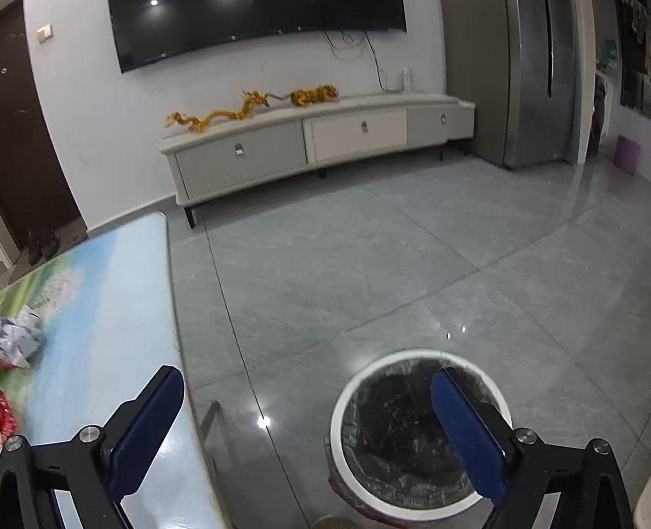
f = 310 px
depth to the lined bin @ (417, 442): 43 centimeters
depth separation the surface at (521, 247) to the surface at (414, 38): 48 centimeters
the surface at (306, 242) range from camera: 117 centimeters
